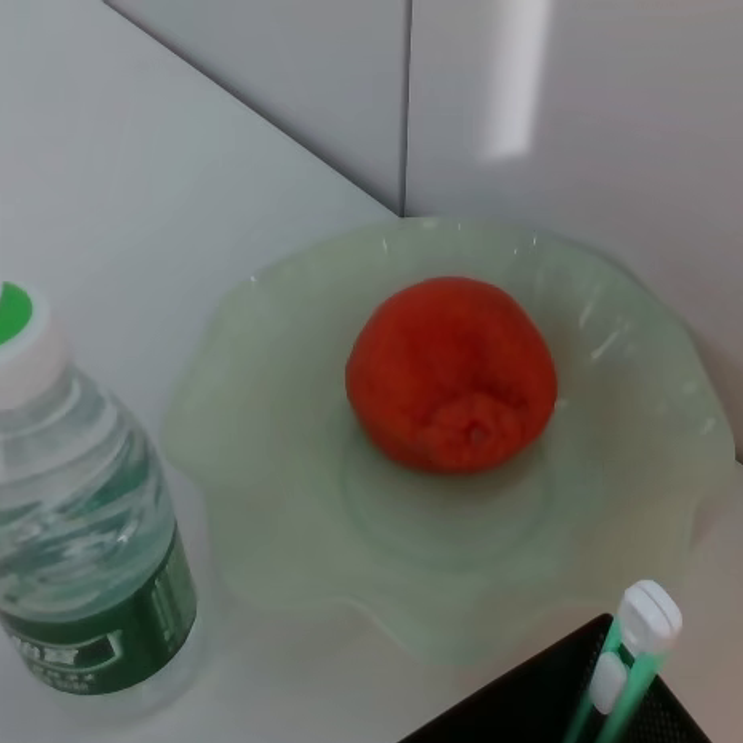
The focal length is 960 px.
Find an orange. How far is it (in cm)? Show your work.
Pixel: (451, 374)
Opposite edges: (399, 291), (500, 464)
Span in the image = sqrt((500 - 399)^2 + (464 - 291)^2) = 200 px
Real span: about 8.3 cm
Distance = focal length * real span / span in the image = 960 * 8.3 / 200 = 39.8 cm
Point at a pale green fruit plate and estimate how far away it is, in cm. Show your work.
Pixel: (266, 526)
Opposite edges: (208, 527), (689, 338)
Span in the image = sqrt((689 - 208)^2 + (527 - 338)^2) = 517 px
Real span: about 22.1 cm
Distance = focal length * real span / span in the image = 960 * 22.1 / 517 = 41.0 cm
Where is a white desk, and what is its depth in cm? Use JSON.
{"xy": [74, 194], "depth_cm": 52.2}
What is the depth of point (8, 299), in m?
0.230
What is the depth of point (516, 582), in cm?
38.9
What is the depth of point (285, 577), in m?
0.385
